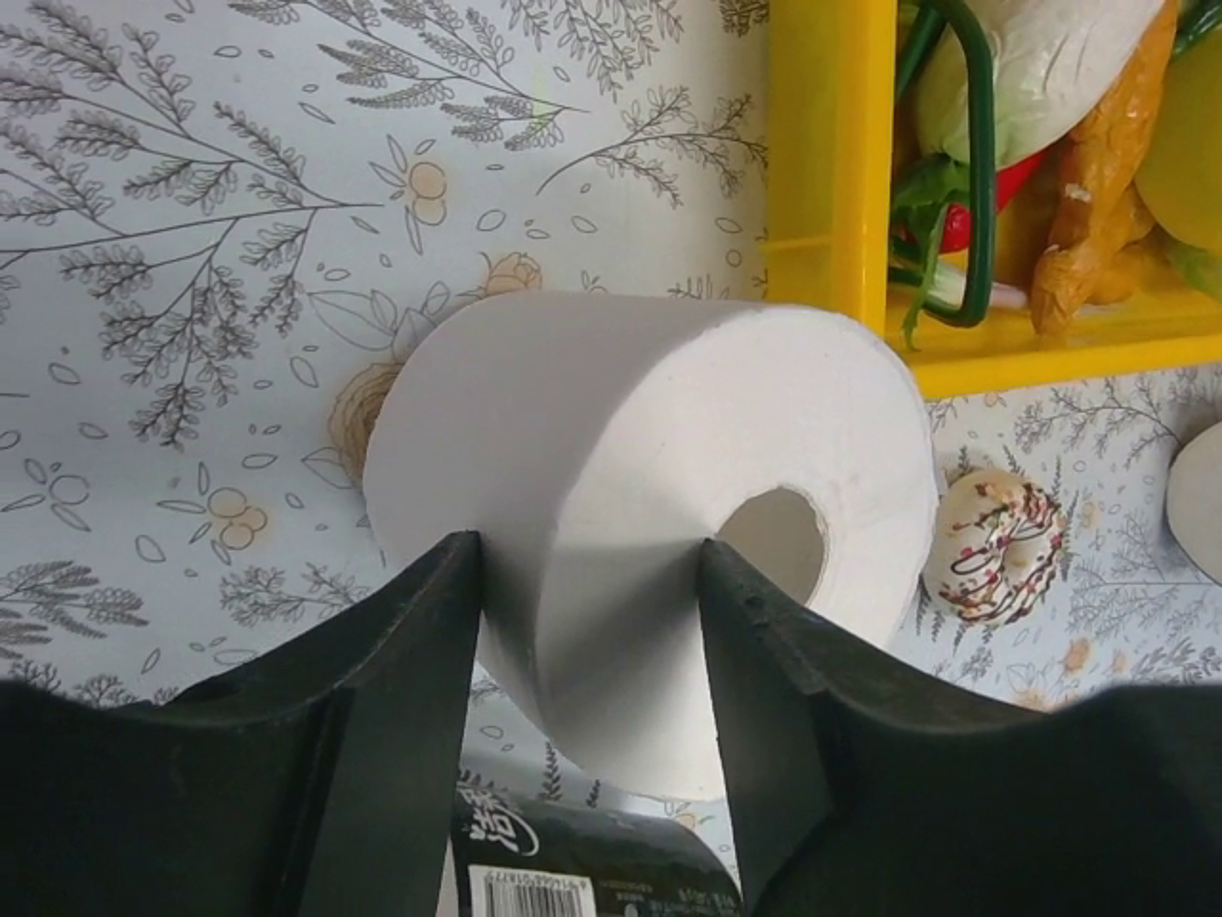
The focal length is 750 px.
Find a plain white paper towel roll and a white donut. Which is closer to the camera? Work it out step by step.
Plain white paper towel roll: pixel (596, 430), depth ≈ 12.7 cm
White donut: pixel (999, 535), depth ≈ 30.8 cm
Compare the depths: 12.7 < 30.8
Answer: plain white paper towel roll
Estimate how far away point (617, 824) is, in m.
0.23
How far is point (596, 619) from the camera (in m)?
0.13
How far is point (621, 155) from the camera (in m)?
0.24
